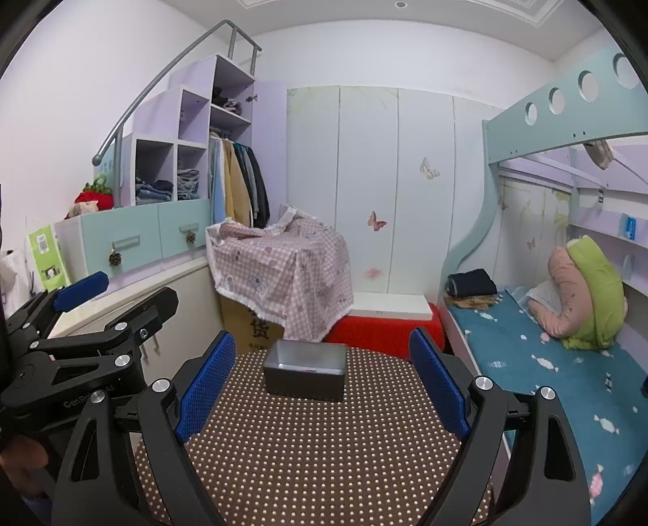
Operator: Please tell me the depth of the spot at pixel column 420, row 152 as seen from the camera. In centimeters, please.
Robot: Approximately 144.4 centimeters.
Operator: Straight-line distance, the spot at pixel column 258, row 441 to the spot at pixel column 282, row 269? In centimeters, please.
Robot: Approximately 74.6 centimeters.
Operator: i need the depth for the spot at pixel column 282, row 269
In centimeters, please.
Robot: Approximately 100.7 centimeters.
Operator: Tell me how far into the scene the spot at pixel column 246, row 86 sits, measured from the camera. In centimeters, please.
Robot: Approximately 144.1 centimeters.
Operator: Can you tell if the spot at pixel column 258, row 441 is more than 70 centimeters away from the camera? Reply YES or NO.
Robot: NO.
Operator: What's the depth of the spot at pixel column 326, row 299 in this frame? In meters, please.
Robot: Approximately 1.332 meters.
